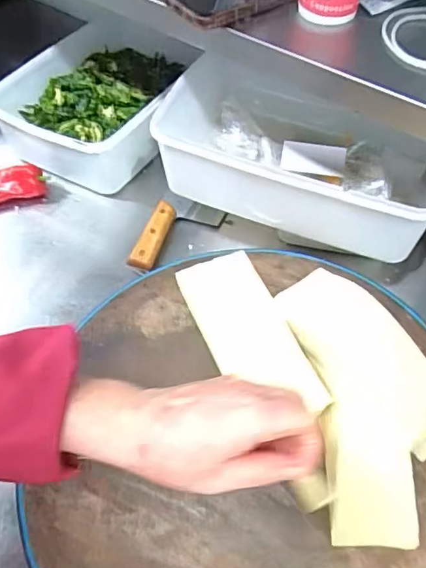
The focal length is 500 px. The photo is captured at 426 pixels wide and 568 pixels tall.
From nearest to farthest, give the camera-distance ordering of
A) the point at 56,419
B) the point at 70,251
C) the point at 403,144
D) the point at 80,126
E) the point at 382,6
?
the point at 56,419 → the point at 382,6 → the point at 403,144 → the point at 70,251 → the point at 80,126

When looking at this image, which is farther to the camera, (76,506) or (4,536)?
(4,536)

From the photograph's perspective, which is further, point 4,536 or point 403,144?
point 403,144

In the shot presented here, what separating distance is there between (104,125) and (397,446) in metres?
0.60

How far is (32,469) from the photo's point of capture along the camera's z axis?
0.30 meters

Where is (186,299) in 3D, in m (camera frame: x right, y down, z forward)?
(-0.026, 0.015, 0.524)

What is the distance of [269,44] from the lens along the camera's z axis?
17.43 inches

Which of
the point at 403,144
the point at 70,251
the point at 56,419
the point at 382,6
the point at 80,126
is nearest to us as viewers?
the point at 56,419

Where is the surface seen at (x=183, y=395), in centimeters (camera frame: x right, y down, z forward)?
(-1.7, 6.7, 30.3)

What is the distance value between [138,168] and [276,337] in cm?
38.2

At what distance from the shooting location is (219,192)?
0.56 m

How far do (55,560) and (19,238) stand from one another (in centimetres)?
42.9

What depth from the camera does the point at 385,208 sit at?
472mm

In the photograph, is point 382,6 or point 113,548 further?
point 382,6

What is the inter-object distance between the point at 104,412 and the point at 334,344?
0.25 metres

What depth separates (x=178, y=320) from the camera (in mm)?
525

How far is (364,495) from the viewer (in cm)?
41.3

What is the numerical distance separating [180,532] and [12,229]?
0.47 meters

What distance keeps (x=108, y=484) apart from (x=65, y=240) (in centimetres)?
35.9

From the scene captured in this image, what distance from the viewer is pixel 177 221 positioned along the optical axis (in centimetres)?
69.5

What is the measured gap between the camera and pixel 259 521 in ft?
1.36

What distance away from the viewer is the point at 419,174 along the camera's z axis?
1.974 ft

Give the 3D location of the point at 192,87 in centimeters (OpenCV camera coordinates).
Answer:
(-2.5, -24.7, 63.2)
